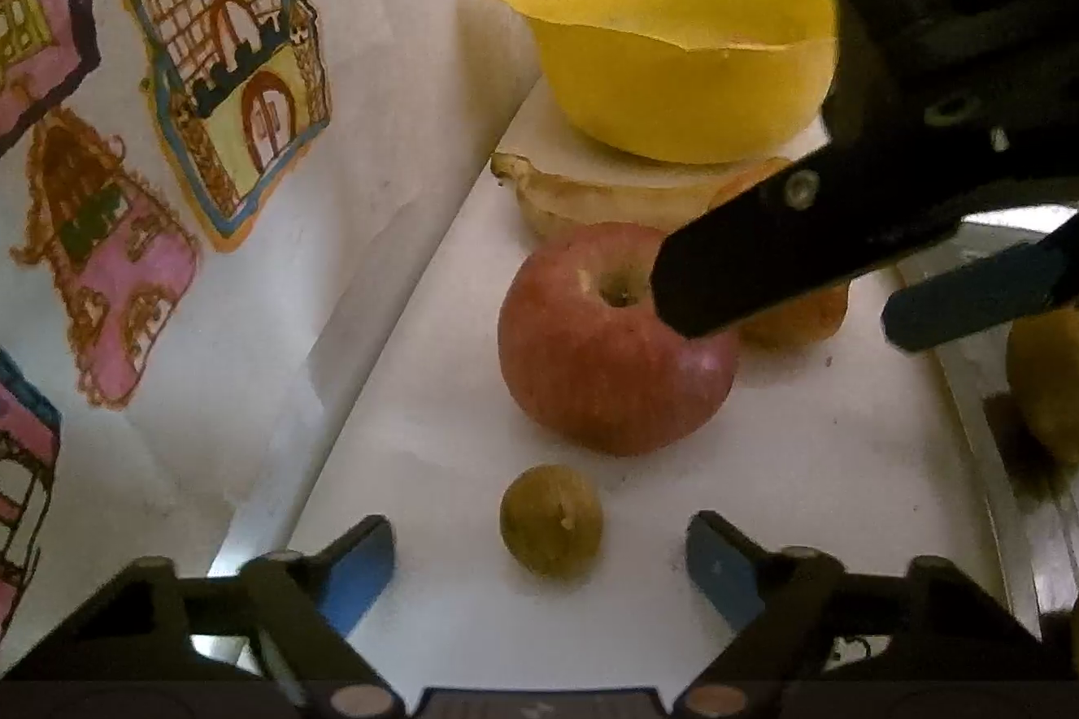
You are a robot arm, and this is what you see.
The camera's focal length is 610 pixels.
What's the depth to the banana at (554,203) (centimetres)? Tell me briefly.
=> The banana at (554,203) sits 24.8 cm from the camera.
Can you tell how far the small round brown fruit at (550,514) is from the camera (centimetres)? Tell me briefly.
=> The small round brown fruit at (550,514) is at a depth of 14.7 cm.
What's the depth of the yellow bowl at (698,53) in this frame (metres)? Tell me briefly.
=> The distance between the lens and the yellow bowl at (698,53) is 0.226 m.
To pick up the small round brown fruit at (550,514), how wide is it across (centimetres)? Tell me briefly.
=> In reality, the small round brown fruit at (550,514) is 2.6 cm wide.
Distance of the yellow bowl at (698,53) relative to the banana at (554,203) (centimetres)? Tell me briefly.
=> The banana at (554,203) and the yellow bowl at (698,53) are 9.3 cm apart.
